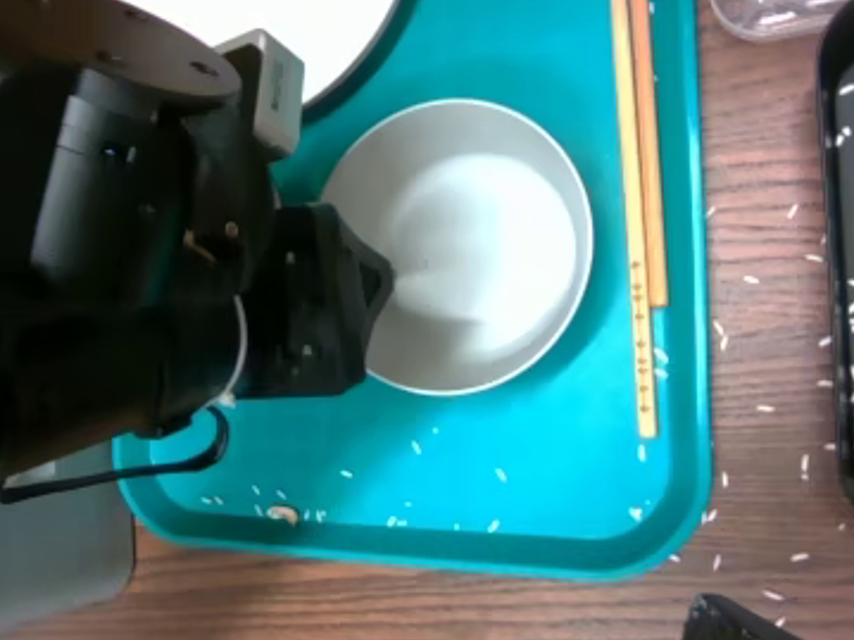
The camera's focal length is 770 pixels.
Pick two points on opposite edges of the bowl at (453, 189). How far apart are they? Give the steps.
Real size ≈ 12.0 cm
Edge pixels: (431, 102), (503, 381)
Apparent size = √((503 - 431)² + (381 - 102)²) = 288 px
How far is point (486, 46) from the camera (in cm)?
35.4
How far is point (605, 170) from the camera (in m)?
0.33
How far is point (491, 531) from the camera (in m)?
0.35
